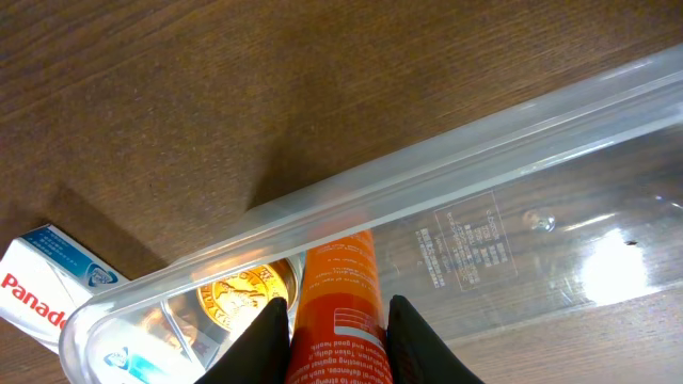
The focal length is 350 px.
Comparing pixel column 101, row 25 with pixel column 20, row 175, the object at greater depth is pixel column 20, row 175.
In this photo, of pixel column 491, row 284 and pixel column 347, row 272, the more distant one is pixel column 491, row 284.
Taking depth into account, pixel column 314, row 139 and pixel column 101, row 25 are 117 millimeters apart.
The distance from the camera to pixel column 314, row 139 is 171 millimeters.
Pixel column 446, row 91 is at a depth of 159 millimeters.
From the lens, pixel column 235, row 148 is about 177 millimeters away.
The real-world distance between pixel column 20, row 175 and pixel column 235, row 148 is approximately 130 millimeters.
